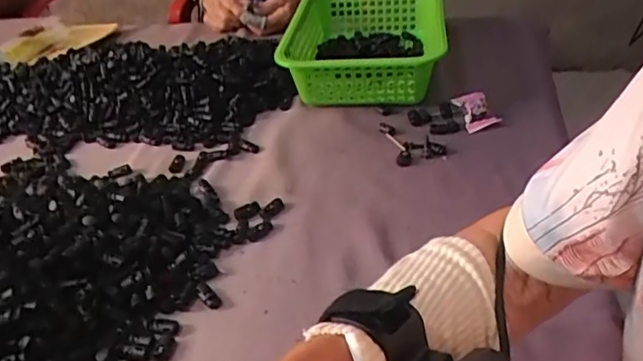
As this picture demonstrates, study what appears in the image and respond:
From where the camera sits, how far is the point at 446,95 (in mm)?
967

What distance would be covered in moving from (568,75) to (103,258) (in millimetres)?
1781

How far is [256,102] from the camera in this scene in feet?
2.514

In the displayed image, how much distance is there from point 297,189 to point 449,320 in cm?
35.3

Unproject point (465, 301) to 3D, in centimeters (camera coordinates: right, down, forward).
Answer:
(7.6, 6.4, 29.5)

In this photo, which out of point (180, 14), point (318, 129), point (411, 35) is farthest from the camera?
point (180, 14)

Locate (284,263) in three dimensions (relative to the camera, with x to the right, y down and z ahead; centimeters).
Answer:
(-3.6, 7.9, 53.1)

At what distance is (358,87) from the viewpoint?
0.745 m

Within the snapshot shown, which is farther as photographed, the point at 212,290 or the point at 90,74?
the point at 90,74

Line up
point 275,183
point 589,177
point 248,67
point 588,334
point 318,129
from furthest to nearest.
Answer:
point 248,67
point 318,129
point 275,183
point 588,334
point 589,177

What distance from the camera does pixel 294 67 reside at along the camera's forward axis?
69.4cm

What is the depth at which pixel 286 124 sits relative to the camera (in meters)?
0.739

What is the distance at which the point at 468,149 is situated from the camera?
0.657m

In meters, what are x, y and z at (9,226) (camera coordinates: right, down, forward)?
(-0.281, 0.042, 0.503)

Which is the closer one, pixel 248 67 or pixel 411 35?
pixel 248 67

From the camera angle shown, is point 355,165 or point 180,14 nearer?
point 355,165

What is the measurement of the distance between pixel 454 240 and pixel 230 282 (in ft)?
0.844

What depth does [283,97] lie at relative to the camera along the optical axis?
78.3 centimetres

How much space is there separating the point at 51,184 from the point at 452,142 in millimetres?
465

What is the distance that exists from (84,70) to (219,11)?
0.275 metres

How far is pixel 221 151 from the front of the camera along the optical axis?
2.251ft

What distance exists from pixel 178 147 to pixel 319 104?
19.7 centimetres

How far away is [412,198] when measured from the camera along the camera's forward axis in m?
0.591
